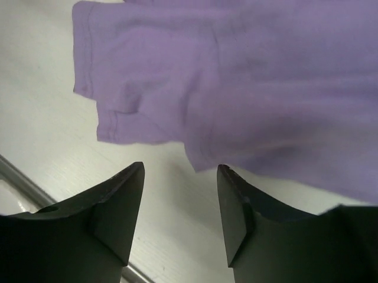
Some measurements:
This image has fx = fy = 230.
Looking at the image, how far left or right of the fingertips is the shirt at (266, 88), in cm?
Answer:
Right by 5.5 centimetres
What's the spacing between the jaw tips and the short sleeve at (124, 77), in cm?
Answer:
9.0 centimetres
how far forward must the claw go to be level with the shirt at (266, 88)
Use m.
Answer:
0.040 metres
